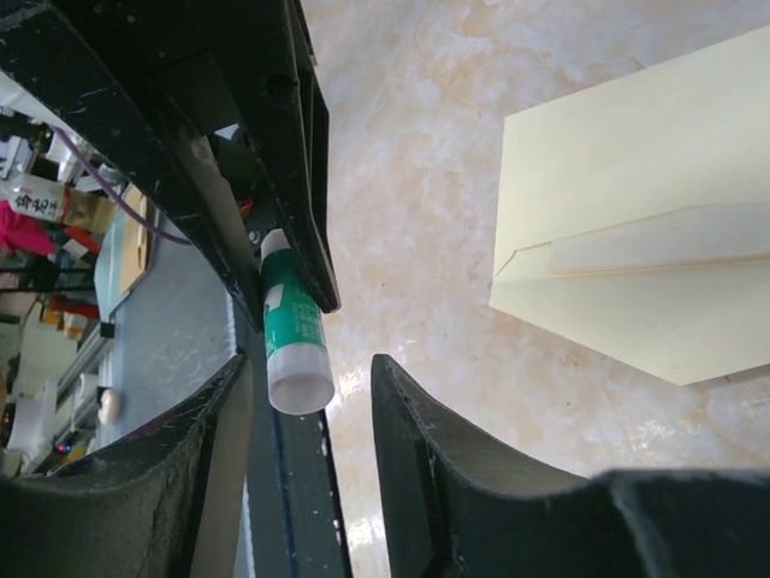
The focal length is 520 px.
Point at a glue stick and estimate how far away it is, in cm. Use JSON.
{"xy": [298, 372], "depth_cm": 14.8}
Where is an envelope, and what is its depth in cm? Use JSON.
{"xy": [664, 252], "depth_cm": 25.0}
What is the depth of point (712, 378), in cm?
22.7
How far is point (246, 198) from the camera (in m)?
0.583
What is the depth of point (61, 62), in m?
0.114
